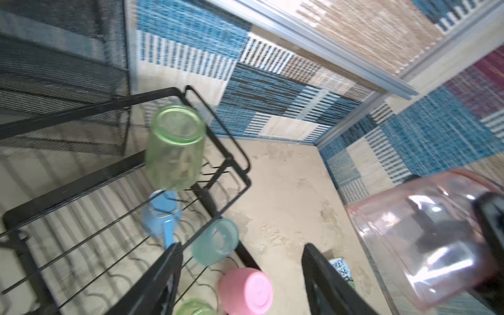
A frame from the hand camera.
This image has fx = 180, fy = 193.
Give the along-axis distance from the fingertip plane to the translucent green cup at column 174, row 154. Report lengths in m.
Around 0.126 m
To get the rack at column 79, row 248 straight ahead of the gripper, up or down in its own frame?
Down
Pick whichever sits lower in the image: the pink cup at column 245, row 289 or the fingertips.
The pink cup at column 245, row 289
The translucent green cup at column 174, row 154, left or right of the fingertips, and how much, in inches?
3.3 in to the left
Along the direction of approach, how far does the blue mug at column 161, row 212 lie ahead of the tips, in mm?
Around 163 mm
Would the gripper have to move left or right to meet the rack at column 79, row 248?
Left
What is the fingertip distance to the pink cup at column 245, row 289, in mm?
Around 270 mm
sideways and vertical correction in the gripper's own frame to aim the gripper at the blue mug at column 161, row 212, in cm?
13.9 cm to the left / 13.3 cm down
